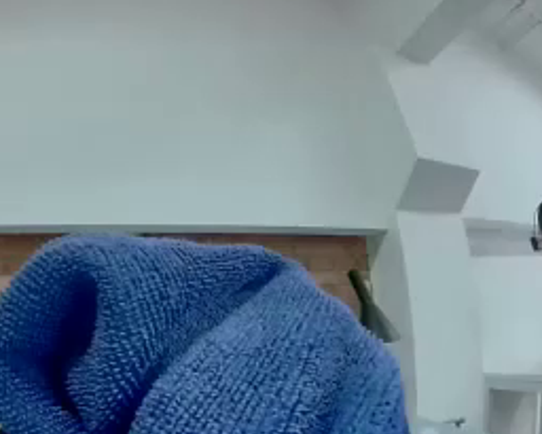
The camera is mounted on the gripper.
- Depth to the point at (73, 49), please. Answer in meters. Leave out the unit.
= 1.004
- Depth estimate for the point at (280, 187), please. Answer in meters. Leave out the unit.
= 1.139
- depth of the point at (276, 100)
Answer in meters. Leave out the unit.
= 1.261
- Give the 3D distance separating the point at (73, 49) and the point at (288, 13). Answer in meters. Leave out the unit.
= 1.021
